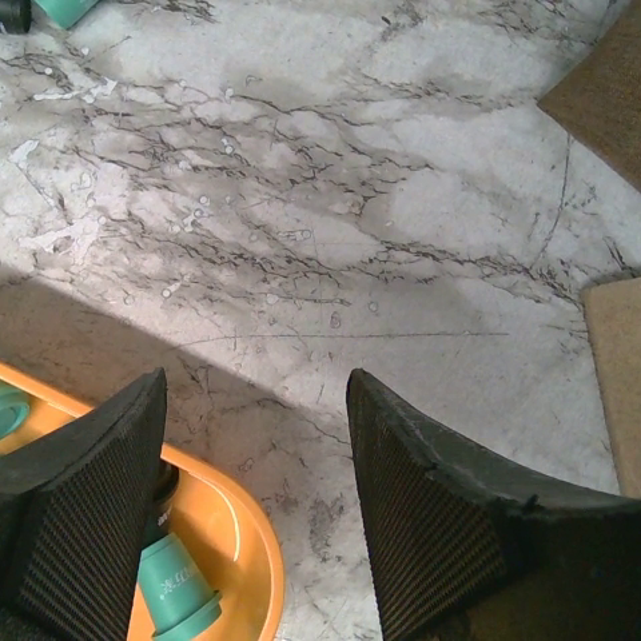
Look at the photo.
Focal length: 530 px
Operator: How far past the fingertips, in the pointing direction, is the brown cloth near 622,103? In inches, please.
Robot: 5.8 in
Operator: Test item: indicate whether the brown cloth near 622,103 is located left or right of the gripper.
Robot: Right
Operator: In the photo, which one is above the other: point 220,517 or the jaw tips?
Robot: The jaw tips
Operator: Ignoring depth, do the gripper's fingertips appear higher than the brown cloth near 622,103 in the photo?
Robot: No
